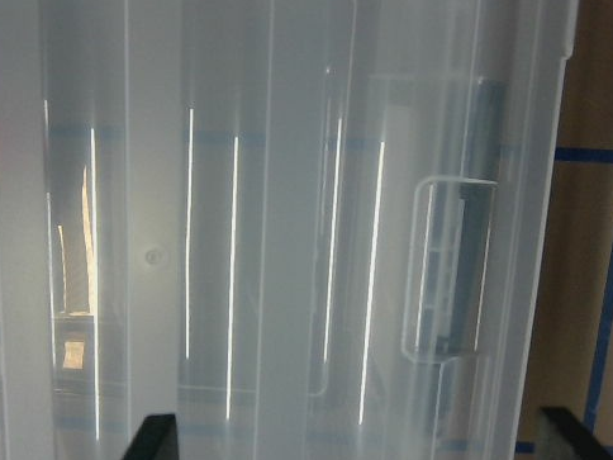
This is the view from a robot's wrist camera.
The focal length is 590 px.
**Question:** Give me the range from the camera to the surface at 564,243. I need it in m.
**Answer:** Roughly 0.441 m.

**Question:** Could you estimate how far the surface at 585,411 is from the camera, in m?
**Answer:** Roughly 0.473 m.

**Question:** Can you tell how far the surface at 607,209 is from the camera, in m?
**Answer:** Roughly 0.435 m.

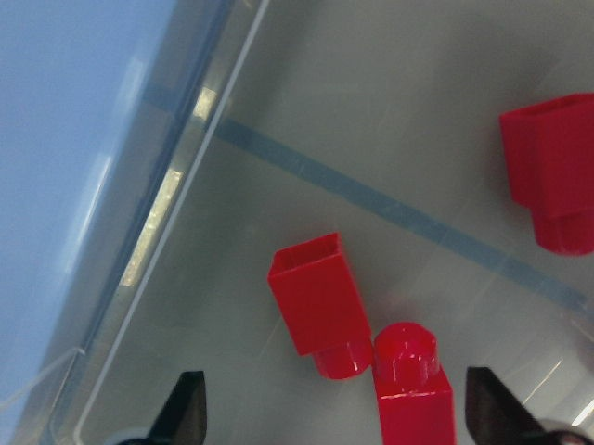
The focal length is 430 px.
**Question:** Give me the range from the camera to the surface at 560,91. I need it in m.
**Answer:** Roughly 0.171 m.

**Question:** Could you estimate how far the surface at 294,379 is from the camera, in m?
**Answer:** Roughly 0.210 m.

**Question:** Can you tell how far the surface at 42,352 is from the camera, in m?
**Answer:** Roughly 0.215 m.

